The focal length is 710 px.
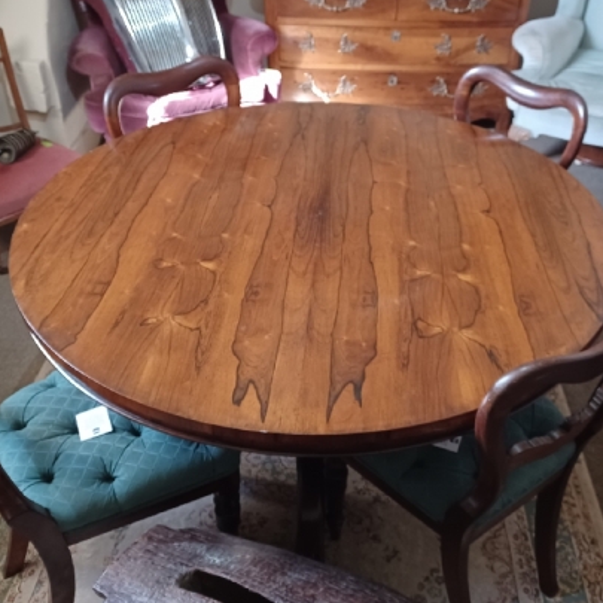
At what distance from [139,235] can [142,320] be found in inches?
10.8

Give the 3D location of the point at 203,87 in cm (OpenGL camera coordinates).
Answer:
(-40, 87, -287)

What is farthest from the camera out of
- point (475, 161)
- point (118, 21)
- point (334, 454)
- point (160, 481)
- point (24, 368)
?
point (118, 21)

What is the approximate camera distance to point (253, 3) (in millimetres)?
3720

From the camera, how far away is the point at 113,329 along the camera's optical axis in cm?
121

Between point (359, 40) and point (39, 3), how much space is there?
1.37m

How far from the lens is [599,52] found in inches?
123

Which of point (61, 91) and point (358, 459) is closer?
point (358, 459)

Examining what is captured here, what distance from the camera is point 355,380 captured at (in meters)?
1.10

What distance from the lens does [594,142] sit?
2888 millimetres

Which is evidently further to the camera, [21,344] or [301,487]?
[21,344]

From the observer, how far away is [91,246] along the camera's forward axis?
141 cm

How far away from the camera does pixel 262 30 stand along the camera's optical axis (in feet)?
9.69

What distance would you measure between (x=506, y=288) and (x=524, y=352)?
18 cm

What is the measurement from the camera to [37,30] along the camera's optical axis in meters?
3.05

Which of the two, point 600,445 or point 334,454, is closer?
point 334,454

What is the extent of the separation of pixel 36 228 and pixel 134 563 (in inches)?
26.6

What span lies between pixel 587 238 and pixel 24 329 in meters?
1.79

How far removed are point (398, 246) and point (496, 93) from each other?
7.03 ft

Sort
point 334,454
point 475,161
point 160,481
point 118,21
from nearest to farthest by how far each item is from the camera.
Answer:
point 334,454, point 160,481, point 475,161, point 118,21

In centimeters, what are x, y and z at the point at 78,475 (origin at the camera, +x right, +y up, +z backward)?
(-41, -32, -137)

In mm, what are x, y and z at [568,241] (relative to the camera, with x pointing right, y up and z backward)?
(539, 120, -1399)

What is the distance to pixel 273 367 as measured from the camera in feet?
3.71
